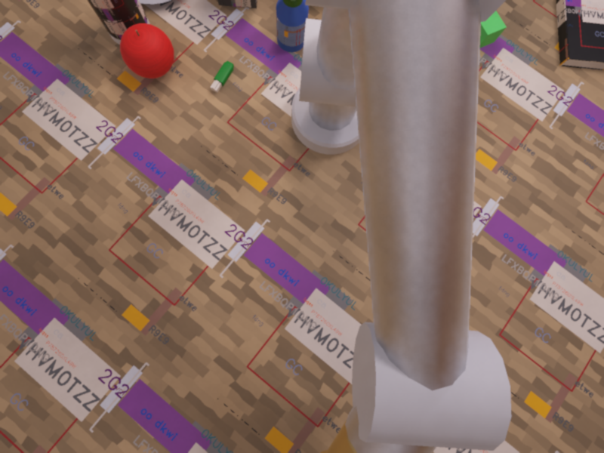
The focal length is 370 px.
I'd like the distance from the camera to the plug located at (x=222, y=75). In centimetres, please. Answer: about 59.0 cm
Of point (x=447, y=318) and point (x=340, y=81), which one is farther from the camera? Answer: point (x=340, y=81)
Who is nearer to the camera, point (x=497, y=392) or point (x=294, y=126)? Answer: point (x=497, y=392)
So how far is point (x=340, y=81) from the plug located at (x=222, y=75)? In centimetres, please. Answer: about 26.5 cm
